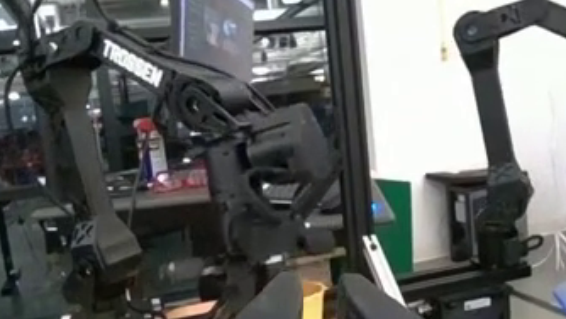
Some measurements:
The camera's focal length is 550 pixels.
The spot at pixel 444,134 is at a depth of 271 cm.
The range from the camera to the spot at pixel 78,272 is 67 cm.
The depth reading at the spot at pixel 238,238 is 56 cm.
